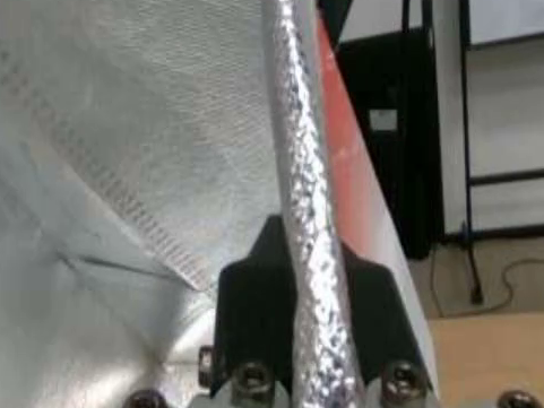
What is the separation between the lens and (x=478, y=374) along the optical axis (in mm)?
623

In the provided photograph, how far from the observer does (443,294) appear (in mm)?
2391

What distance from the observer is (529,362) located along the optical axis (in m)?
0.624

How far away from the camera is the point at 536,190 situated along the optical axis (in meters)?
2.612

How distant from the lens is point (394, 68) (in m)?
2.526

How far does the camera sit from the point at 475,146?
8.657 ft

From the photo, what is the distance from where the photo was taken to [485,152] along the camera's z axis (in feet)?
8.652

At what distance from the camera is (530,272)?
2.439 metres

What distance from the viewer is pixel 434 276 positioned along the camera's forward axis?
254.2cm
